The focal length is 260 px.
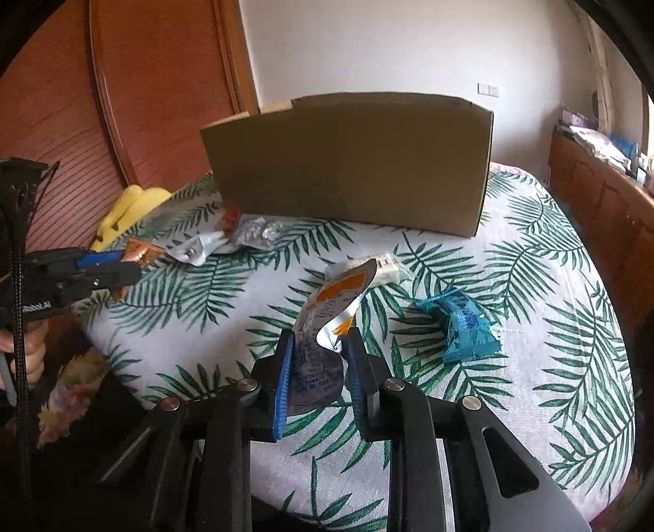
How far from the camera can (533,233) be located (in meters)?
0.219

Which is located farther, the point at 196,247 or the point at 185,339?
the point at 196,247

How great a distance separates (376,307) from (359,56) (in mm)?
2104

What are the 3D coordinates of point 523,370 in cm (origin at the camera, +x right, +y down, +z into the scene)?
(12.5, 6.5, 11.7)

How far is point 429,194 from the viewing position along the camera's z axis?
212mm

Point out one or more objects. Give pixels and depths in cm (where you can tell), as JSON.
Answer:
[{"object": "blue wrapper", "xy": [463, 327], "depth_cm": 13.1}, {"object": "bedspread", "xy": [533, 347]}]

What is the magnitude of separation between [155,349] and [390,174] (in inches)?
9.70

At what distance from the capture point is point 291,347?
0.107 meters

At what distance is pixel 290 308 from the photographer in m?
0.186

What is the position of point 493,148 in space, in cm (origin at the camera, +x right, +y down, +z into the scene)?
(132.9, -92.9, 156.0)

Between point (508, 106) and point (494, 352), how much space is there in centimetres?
213.5

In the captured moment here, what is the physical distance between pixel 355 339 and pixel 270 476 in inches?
3.37

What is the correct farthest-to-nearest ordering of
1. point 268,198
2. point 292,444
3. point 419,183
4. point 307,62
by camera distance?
1. point 307,62
2. point 268,198
3. point 419,183
4. point 292,444

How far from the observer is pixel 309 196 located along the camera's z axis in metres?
0.264

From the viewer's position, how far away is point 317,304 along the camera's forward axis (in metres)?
0.131

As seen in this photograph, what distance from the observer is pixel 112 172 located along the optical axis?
0.637m

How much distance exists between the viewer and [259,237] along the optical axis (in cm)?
23.4

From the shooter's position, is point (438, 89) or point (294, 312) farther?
point (438, 89)
